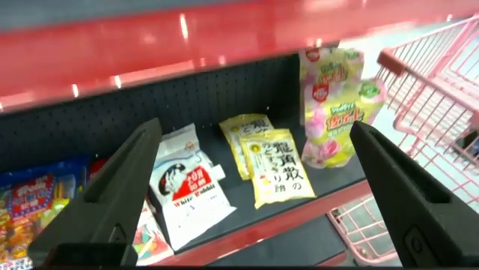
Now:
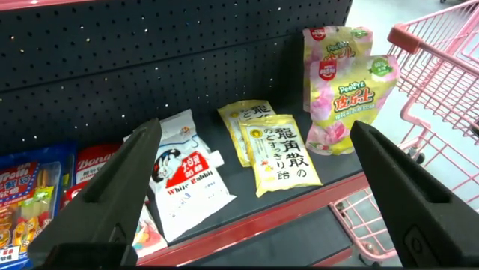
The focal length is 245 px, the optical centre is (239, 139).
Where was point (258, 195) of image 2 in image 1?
[256, 206]
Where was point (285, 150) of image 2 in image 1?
[282, 164]
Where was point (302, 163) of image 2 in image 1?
[298, 176]
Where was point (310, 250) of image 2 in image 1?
[307, 255]
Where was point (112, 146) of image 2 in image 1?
hidden
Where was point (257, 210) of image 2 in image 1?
[256, 221]
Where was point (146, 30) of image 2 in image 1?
hidden
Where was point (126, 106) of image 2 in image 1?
[134, 123]
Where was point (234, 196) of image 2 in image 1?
[235, 208]
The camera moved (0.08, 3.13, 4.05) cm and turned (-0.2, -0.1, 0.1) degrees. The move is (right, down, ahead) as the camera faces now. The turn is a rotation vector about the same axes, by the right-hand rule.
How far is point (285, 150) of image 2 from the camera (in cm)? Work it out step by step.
Same point in image 1: (282, 164)
Lens distortion: small
Corrected for the turn = (282, 164) rotated by (0.2, 0.1, -0.1) degrees = (282, 163)
Parallax in y = 163 - 150 = 13 px
Pixels from centre = 163 - 139 = 24 px
Depth = (focal length * move down - pixels from centre * move ahead) / parallax = (245 * 3.13 - 24 * 4.05) / 13 = (766.85 - 97.2) / 13 = 669.65 / 13 = 51.5 cm
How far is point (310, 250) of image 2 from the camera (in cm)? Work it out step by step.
Same point in image 1: (307, 255)
Lens distortion: small
Corrected for the turn = (307, 255) rotated by (0.2, 0.1, -0.1) degrees = (308, 254)
Parallax in y = 254 - 250 = 4 px, too small to triangulate
Depth by eye: about 77.2 cm
